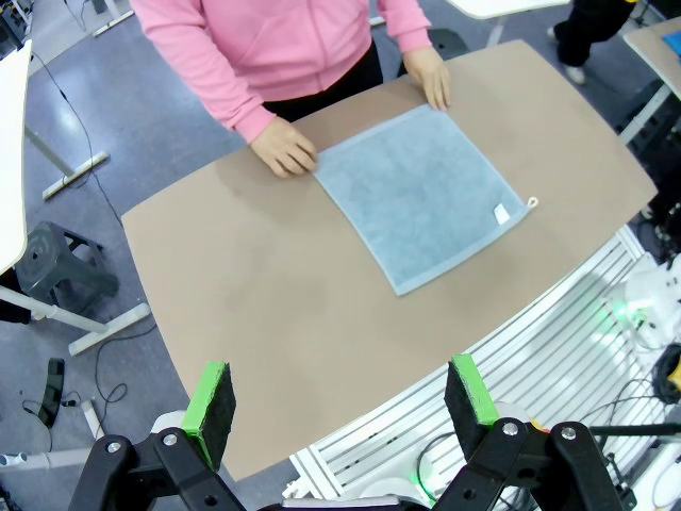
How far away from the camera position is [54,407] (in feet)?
4.639

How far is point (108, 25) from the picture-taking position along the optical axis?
2.342 meters

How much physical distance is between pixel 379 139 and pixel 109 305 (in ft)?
4.956

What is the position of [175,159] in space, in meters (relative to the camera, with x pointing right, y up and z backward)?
(-0.861, 0.551, -1.869)

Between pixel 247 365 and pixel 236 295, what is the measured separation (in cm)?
13.2

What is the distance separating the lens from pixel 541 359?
2.548ft

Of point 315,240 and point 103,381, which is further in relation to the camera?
point 103,381

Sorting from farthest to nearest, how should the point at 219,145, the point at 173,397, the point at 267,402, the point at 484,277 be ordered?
1. the point at 219,145
2. the point at 173,397
3. the point at 484,277
4. the point at 267,402

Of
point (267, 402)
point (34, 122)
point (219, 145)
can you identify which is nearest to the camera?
point (267, 402)

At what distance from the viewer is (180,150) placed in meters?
1.883

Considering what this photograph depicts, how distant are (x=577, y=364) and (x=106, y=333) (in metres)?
1.773

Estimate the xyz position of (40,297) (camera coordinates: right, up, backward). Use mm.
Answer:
(-1254, -143, -1287)

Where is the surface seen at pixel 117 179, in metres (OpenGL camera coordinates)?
(-1.208, 0.461, -1.848)

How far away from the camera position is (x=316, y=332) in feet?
2.218

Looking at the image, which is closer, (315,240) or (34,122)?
(315,240)

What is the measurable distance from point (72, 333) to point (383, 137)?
5.559 feet

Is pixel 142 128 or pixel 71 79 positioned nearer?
pixel 142 128

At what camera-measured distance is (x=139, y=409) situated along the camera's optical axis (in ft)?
4.740

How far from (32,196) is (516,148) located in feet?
8.334

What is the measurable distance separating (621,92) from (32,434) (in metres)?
4.233

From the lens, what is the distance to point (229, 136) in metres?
1.900

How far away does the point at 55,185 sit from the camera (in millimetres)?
1803

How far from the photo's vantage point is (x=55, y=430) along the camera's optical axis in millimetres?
1394
